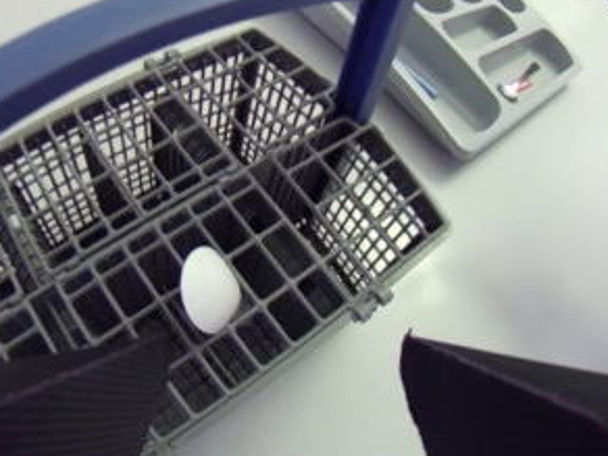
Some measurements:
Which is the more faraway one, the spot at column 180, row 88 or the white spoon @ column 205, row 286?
The spot at column 180, row 88.
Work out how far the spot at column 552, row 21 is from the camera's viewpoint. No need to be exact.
57 centimetres.
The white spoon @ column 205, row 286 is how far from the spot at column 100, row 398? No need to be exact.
6 centimetres.
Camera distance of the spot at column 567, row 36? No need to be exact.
57 centimetres.
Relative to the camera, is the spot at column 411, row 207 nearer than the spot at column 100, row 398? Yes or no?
No.
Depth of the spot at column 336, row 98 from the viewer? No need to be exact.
21 centimetres.
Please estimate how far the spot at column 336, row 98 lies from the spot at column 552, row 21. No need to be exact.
56 centimetres.
